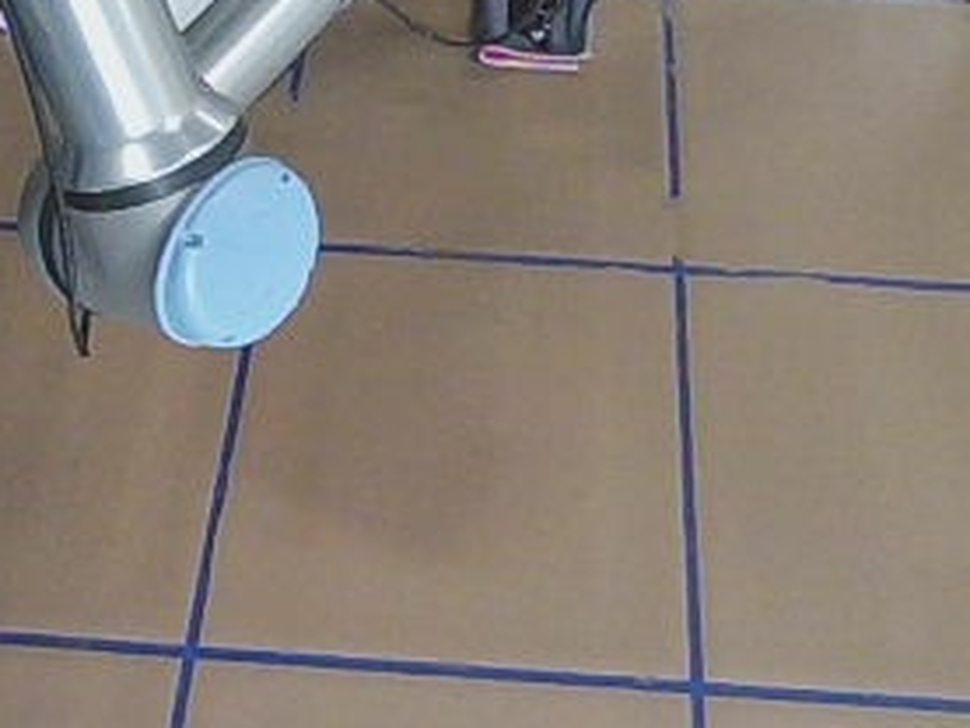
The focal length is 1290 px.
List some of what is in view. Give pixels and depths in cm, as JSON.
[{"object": "pink towel grey back", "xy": [548, 61], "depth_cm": 139.4}]
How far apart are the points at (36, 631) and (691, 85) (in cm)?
84.0
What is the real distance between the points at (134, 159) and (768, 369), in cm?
66.3
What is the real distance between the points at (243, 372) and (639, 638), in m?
0.416
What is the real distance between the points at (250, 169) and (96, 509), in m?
0.465
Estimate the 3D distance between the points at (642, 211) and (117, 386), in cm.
52.9
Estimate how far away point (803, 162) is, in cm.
131.1
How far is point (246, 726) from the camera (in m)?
0.987
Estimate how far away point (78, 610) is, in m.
1.042
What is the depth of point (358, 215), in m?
1.272
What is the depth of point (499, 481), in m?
1.106
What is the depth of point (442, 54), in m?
1.398
